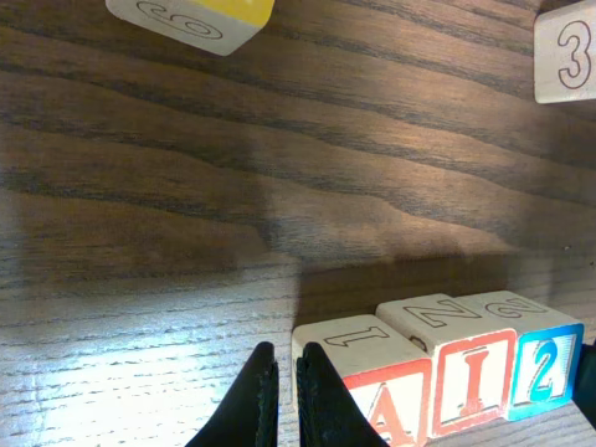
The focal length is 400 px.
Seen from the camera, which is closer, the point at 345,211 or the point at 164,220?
the point at 164,220

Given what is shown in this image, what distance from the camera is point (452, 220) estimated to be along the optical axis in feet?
0.46

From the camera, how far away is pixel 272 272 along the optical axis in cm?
11.8

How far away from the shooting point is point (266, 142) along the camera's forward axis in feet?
0.36

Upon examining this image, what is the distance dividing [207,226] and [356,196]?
0.151 feet

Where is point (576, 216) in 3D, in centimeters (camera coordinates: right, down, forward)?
(11.3, -0.3, 16.5)

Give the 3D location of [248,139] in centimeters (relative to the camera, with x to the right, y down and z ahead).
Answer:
(-1.3, -2.3, 10.8)

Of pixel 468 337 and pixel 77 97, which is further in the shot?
pixel 468 337

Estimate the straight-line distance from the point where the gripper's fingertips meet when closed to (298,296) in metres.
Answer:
0.03

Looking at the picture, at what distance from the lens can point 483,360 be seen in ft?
0.38

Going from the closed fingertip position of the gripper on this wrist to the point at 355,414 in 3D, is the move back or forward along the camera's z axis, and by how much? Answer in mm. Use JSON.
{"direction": "back", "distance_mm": 33}

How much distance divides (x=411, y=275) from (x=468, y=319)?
0.02 meters

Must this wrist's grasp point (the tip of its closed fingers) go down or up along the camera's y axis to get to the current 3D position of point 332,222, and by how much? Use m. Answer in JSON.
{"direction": "up", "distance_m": 0.034}

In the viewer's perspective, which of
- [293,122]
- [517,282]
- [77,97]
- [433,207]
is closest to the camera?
[77,97]

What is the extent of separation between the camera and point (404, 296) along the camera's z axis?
139 mm

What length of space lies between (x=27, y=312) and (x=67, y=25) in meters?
0.07

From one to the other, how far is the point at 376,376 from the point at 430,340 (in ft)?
0.06

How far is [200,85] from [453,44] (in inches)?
3.19

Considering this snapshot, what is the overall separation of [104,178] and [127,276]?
2.6 cm

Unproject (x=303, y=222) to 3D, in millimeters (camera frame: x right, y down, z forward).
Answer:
(2, 0, 119)

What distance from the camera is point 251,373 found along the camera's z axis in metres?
0.08

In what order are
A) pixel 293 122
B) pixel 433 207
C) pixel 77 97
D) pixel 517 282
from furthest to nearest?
pixel 517 282
pixel 433 207
pixel 293 122
pixel 77 97

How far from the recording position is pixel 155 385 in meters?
0.11

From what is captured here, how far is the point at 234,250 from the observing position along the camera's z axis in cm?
11.3

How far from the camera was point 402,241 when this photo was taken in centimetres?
13.4

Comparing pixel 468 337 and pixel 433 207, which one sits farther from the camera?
pixel 433 207

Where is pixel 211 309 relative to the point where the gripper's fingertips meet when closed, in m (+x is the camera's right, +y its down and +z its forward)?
(-0.020, -0.009, 0.018)
